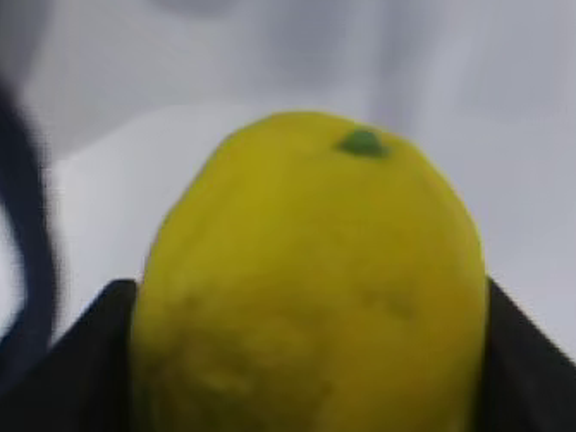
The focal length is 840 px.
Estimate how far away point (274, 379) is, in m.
0.094
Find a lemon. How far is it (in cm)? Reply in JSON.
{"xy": [308, 326], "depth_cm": 9.2}
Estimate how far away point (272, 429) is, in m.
0.096
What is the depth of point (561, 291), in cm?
24.1
